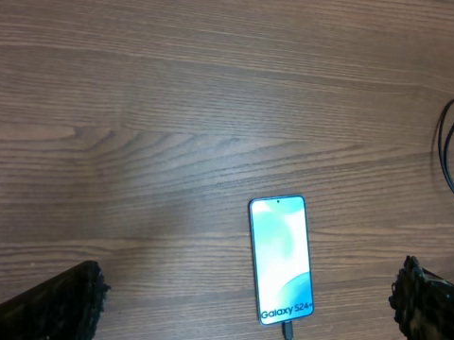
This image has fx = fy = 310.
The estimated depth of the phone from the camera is 39.6 centimeters.
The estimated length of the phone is 15.8 centimeters.
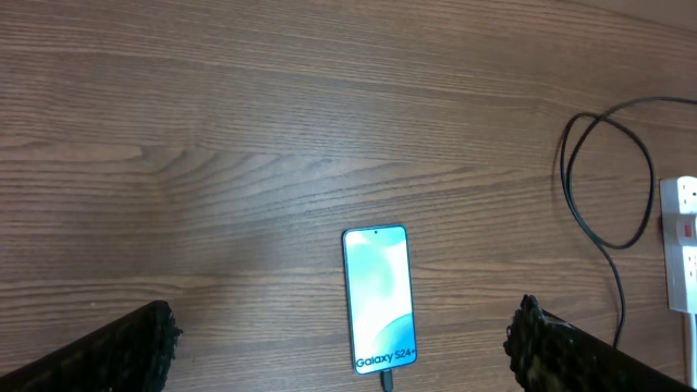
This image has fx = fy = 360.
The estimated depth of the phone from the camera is 39.6 centimeters.
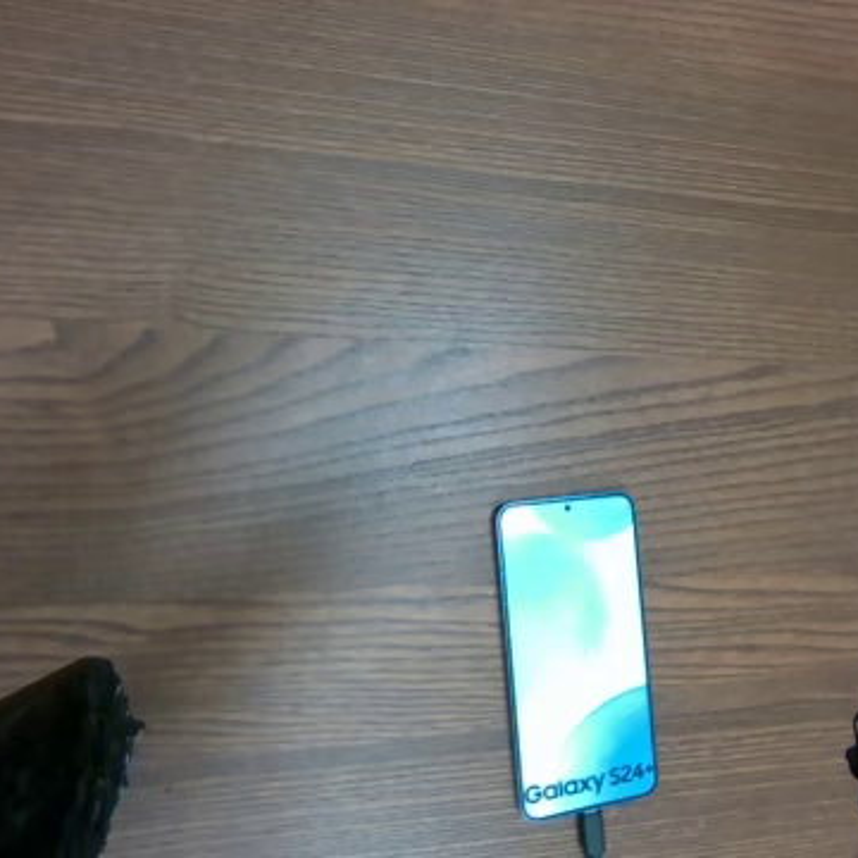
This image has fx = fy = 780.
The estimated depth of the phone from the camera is 39.6 centimeters.
